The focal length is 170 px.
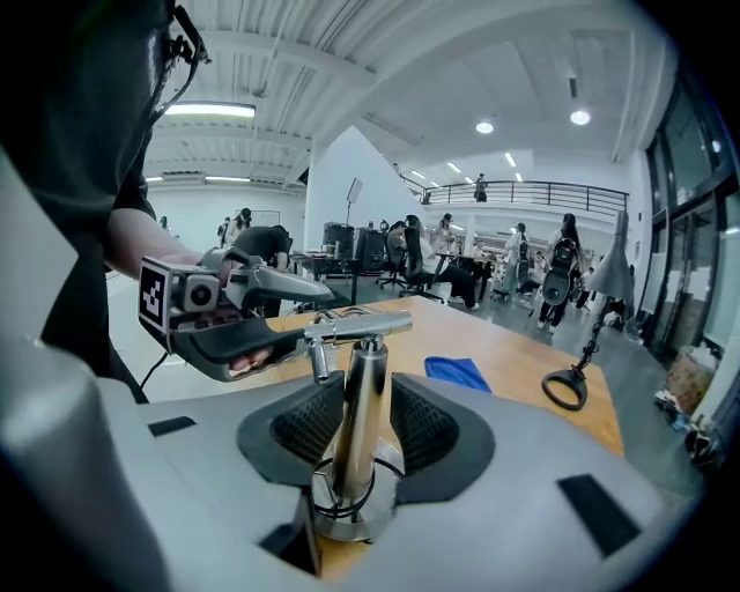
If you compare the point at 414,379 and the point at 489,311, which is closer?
the point at 414,379

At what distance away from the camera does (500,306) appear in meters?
2.583

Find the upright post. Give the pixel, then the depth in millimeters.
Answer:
(359, 405), 92 millimeters

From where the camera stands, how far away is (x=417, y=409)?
6.9 centimetres

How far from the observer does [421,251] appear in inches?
82.88

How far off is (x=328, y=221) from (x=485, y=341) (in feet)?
10.388

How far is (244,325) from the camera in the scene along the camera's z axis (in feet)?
0.463

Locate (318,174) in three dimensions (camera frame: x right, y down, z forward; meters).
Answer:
(-0.863, -2.041, 2.647)

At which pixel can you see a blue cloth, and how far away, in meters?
(458,371), 0.375 meters

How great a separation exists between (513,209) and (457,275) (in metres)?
4.191

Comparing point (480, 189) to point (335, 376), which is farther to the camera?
point (480, 189)

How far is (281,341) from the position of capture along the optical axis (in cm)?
13.9

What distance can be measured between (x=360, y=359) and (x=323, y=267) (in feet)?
5.298

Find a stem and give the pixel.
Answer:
(591, 347)

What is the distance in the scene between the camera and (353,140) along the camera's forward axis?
109.59 inches

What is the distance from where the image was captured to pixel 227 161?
9.652ft

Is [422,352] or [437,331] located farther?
[437,331]

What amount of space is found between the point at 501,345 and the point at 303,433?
0.695 m

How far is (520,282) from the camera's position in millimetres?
2725

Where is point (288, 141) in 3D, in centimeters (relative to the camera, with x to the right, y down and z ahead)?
(-140.6, -264.4, 236.1)
